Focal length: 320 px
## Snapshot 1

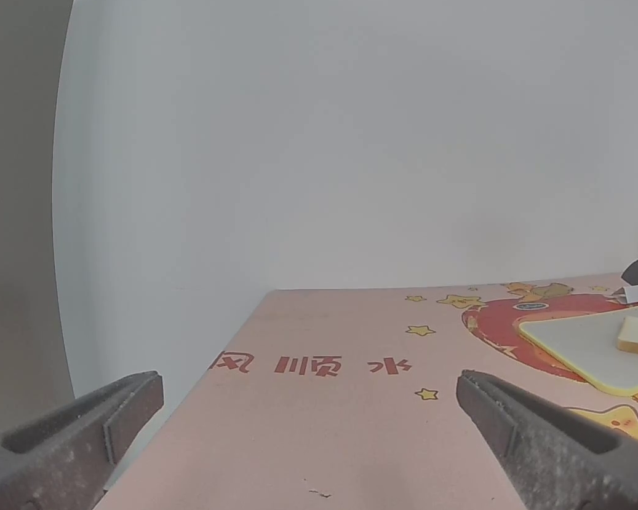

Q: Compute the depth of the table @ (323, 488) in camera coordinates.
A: About 16.4 cm.
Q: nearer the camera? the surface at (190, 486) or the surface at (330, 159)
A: The surface at (190, 486).
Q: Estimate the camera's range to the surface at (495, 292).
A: About 56.6 cm.
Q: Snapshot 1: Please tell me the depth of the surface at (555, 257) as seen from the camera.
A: About 63.0 cm.
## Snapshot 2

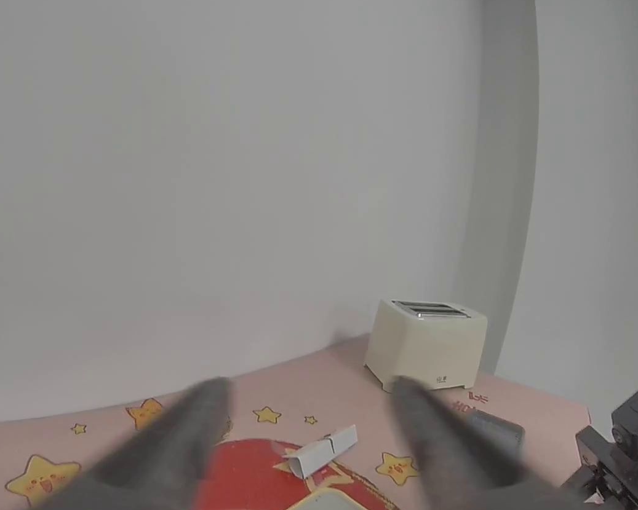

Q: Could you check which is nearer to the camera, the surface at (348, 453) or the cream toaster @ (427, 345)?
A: The surface at (348, 453).
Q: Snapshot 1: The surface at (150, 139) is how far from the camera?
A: About 61.3 cm.
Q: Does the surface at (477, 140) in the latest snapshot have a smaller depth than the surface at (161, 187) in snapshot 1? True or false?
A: False.
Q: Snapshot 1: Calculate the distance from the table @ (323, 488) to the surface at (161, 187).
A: About 63.5 cm.
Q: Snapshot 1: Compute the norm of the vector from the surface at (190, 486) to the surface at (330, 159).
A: About 56.9 cm.
